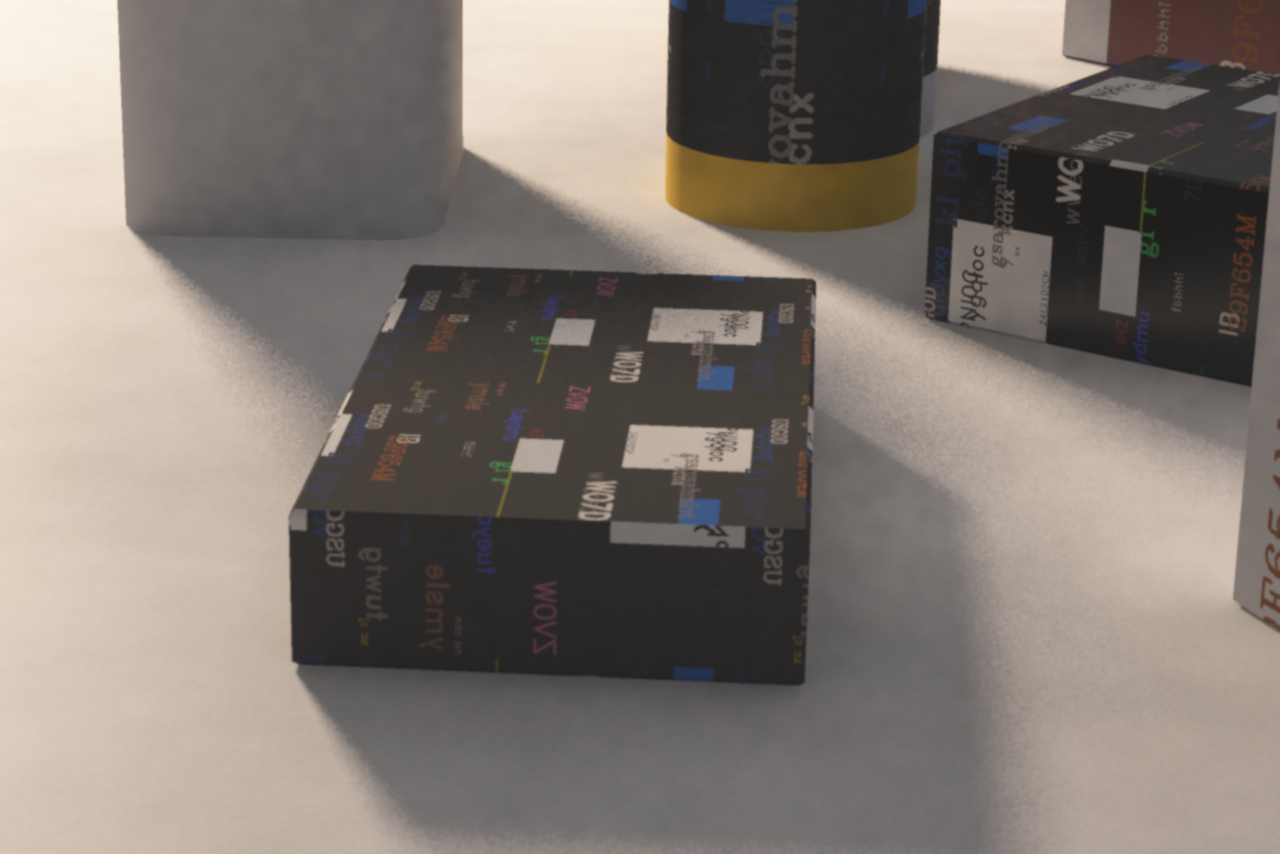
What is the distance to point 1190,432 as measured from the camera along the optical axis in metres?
0.522

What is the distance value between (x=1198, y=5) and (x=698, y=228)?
20.4cm

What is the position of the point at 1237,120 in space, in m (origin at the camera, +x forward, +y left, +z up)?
(0.583, -0.117, 0.060)

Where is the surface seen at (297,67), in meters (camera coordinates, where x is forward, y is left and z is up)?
(0.617, 0.071, 0.075)

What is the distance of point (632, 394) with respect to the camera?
0.462m

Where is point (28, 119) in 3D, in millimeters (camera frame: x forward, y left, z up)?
(726, 149, 75)

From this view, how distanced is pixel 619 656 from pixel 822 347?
160 mm

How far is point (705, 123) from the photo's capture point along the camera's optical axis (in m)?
0.642

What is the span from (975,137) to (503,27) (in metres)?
0.299

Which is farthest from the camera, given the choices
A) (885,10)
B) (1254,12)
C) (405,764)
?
(1254,12)

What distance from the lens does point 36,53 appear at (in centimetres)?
79.8

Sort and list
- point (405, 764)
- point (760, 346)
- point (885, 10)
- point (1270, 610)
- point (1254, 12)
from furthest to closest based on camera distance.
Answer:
point (1254, 12) → point (885, 10) → point (760, 346) → point (1270, 610) → point (405, 764)

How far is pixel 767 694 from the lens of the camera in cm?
41.4

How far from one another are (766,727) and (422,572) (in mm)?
53

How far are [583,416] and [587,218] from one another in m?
0.202

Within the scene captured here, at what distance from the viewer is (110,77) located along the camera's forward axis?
772 millimetres

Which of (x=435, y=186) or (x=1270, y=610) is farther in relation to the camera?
(x=435, y=186)

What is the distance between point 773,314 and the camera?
504 mm

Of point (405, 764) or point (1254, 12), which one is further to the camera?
point (1254, 12)

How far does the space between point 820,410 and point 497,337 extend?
70mm

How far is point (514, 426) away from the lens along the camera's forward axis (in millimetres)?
447

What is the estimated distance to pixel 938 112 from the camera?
75.1cm
